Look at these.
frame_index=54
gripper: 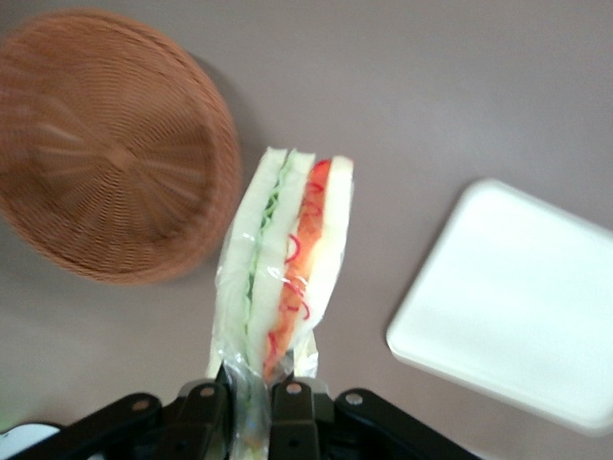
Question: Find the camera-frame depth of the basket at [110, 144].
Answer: 437 mm.

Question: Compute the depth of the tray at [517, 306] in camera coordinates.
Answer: 502 mm.

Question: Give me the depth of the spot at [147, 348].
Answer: 540 mm.

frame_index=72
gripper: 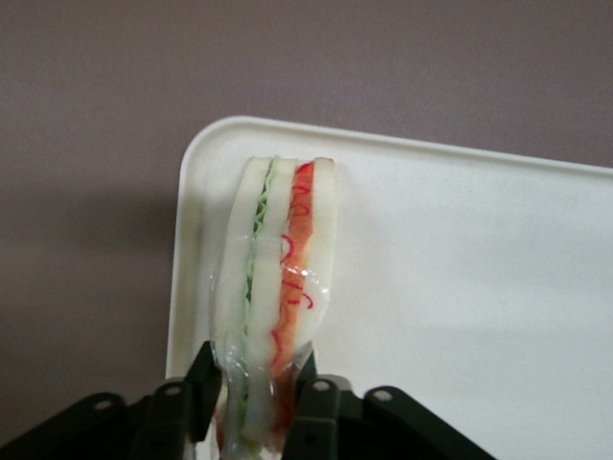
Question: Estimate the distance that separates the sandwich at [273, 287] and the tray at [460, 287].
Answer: 141 mm.

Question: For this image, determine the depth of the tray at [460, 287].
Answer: 231 mm.

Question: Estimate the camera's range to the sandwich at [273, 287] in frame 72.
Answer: 140 mm.

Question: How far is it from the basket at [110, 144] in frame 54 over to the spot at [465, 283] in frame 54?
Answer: 478 mm.

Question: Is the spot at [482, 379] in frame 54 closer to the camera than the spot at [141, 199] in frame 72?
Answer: No.

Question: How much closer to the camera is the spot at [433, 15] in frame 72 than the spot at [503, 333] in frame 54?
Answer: 306 mm.

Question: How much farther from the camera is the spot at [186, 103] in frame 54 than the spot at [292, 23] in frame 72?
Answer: 215 mm.

